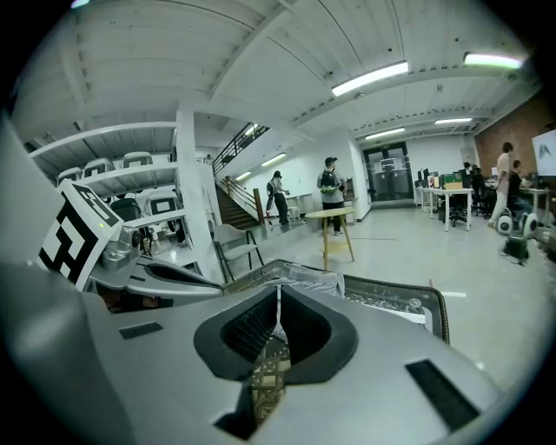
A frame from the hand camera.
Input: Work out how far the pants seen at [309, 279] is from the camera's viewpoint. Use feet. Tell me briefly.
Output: Its depth is about 1.3 ft.
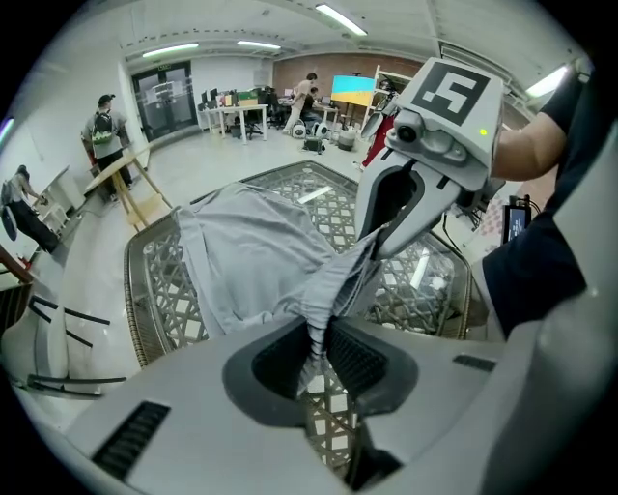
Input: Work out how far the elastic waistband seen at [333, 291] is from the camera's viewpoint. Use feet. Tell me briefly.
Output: Its depth is about 0.4 ft.
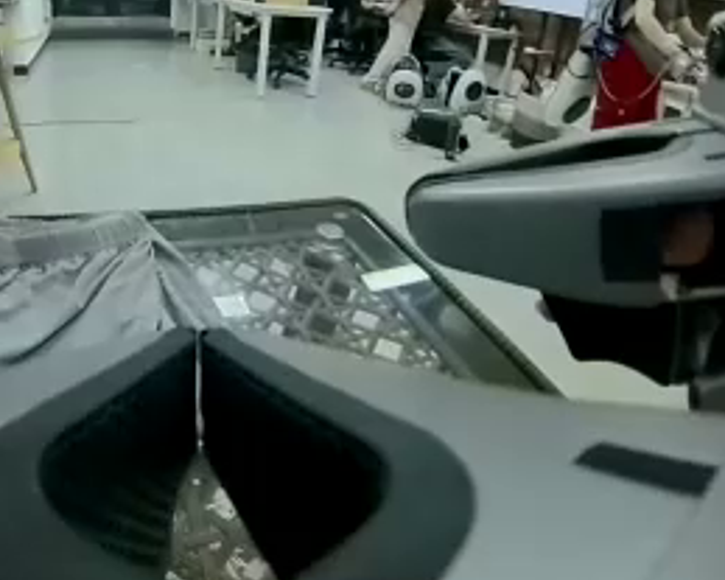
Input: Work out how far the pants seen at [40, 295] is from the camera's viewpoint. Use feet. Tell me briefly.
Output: Its depth is about 0.9 ft.
